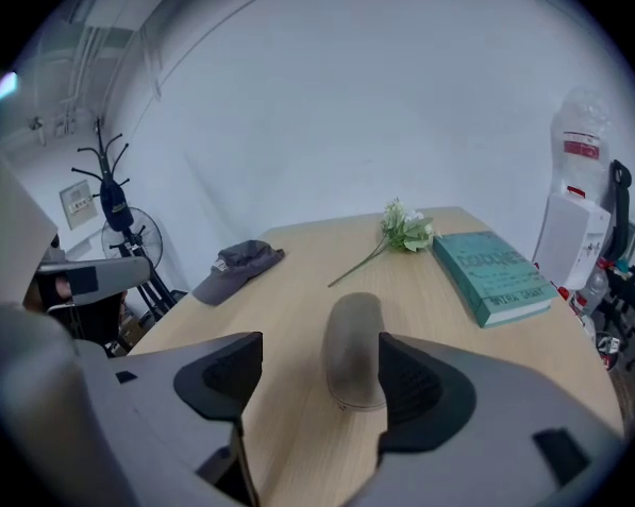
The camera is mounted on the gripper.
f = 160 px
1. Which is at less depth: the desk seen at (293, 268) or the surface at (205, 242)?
the desk seen at (293, 268)
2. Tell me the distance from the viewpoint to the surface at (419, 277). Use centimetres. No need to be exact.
32cm
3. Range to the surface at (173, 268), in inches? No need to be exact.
66in
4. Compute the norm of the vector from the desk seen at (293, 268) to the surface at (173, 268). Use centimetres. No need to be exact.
214cm
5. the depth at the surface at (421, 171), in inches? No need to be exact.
24in
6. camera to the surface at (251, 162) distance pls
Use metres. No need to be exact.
0.81m
